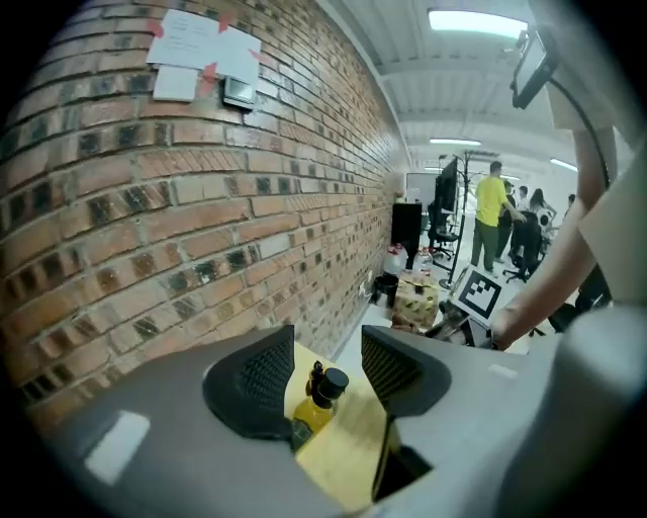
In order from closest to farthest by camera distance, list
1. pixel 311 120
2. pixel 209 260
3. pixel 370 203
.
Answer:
pixel 209 260, pixel 311 120, pixel 370 203

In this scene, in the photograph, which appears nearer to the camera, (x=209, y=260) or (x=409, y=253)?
(x=209, y=260)

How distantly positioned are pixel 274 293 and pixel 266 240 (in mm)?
182

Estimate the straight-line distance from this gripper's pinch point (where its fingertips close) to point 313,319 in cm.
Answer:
66.5

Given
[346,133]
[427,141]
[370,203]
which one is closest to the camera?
[346,133]

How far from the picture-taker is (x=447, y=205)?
1827mm

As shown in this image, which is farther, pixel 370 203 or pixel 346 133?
pixel 370 203

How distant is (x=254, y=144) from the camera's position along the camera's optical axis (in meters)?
0.333

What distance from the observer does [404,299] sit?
124.4 centimetres

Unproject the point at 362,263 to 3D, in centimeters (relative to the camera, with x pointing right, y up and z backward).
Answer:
(29.8, -8.3, -120.8)

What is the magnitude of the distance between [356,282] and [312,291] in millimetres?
555

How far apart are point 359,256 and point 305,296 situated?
0.615 meters

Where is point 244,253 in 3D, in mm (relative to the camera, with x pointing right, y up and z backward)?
(-215, 0, -375)

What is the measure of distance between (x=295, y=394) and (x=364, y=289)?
1165 mm

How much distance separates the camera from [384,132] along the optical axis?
1.411 m

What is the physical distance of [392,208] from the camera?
2084 mm

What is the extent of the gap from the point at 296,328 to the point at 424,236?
333.6 centimetres

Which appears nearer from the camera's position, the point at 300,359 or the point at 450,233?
the point at 300,359

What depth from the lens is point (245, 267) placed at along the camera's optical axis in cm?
38.2

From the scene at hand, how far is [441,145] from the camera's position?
284.9cm

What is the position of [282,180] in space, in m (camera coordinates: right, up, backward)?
(-0.134, 0.227, -0.439)

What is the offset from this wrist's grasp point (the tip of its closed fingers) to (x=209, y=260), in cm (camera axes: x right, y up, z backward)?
(-27.3, 3.7, -19.1)

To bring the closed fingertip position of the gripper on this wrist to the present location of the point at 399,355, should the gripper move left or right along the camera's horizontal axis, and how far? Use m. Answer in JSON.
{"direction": "right", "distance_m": 0.026}

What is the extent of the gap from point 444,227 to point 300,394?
3.279 m

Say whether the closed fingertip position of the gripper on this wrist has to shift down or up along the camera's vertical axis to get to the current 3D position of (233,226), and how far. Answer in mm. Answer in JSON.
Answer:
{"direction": "up", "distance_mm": 120}

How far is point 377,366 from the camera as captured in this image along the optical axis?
72 millimetres

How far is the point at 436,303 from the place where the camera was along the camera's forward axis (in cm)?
111.8
